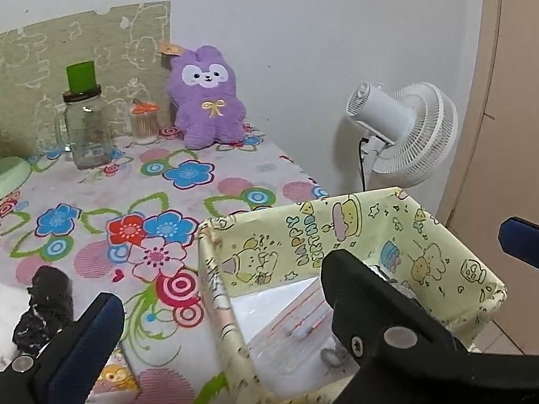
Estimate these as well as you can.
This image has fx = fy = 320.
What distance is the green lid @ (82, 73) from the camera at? Depth: 44.9 cm.
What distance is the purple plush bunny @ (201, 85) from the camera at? Depth: 56.7 cm.
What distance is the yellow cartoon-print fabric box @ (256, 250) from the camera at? Depth: 26.4 cm.
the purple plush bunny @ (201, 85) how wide Around 11.6 cm, I'd say.
